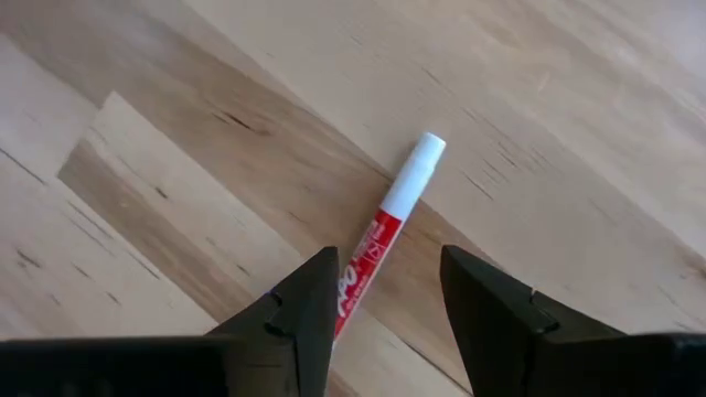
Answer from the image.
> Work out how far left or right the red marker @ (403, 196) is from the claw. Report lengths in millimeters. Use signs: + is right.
5
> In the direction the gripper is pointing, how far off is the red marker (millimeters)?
18
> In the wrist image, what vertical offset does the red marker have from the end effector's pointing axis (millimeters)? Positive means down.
-14
